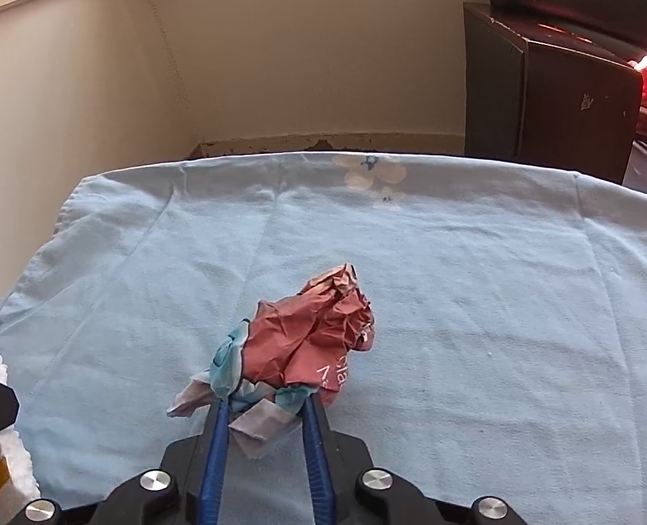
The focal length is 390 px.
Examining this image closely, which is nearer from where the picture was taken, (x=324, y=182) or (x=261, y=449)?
(x=261, y=449)

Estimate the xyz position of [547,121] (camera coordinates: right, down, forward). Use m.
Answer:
(0.303, -0.193, 0.426)

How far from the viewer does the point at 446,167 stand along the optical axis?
0.24 m

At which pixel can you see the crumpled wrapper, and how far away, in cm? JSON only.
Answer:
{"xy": [301, 346], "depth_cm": 13.1}

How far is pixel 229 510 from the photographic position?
4.59 inches

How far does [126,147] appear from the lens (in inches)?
39.27

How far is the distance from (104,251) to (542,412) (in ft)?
0.92

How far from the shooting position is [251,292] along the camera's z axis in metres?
0.20

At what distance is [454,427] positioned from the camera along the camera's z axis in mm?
135

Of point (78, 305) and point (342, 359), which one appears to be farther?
point (78, 305)

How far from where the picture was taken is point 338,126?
126.3 centimetres

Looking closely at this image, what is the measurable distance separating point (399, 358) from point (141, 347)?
128 millimetres

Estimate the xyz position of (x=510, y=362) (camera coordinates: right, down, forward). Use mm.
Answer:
(84, 41, 153)

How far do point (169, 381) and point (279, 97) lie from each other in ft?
3.98

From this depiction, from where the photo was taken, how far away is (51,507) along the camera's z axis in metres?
0.05

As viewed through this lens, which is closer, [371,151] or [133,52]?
[133,52]

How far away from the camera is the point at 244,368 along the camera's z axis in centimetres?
12.0

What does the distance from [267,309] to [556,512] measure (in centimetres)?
13.8
